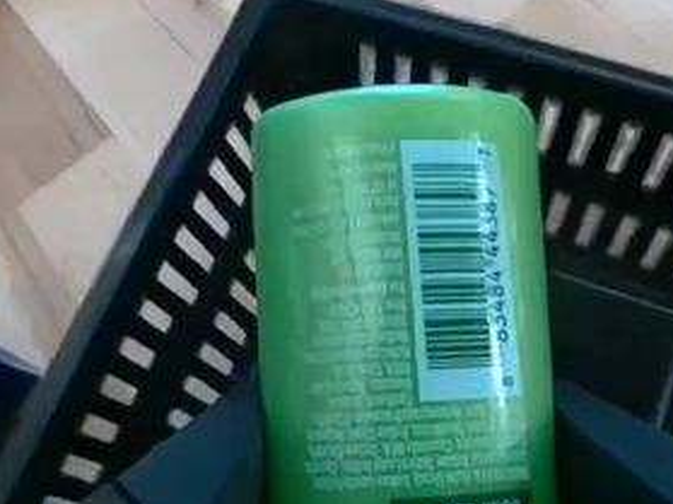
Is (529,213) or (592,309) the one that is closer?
(529,213)

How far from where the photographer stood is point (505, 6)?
0.196 metres

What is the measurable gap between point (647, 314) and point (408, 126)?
94 millimetres

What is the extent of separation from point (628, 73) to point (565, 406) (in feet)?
0.196

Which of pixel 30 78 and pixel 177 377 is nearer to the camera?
pixel 177 377

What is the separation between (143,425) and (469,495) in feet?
0.213

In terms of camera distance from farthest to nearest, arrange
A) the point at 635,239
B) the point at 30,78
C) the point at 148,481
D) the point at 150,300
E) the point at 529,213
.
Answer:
the point at 30,78, the point at 635,239, the point at 150,300, the point at 529,213, the point at 148,481

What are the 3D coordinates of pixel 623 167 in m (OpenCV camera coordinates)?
(0.051, -0.015, 0.139)

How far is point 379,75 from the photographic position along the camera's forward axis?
0.143 m

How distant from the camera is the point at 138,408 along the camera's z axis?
5.05 inches

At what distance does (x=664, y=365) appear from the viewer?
6.24 inches

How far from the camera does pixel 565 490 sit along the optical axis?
0.299 feet

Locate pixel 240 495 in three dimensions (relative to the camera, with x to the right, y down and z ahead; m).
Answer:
(-0.010, 0.026, 0.081)

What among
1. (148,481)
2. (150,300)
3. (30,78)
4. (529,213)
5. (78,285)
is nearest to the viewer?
(148,481)

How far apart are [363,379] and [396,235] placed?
0.055 feet

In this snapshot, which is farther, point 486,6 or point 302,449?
point 486,6

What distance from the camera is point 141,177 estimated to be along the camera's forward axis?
191 mm

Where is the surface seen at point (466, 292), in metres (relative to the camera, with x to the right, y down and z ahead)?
(0.015, 0.005, 0.089)

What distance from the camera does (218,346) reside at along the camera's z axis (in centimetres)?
14.3

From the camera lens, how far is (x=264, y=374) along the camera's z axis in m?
0.094

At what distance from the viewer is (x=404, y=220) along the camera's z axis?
89 mm

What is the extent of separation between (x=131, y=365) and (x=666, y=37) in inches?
5.74

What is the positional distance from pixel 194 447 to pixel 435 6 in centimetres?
14.8
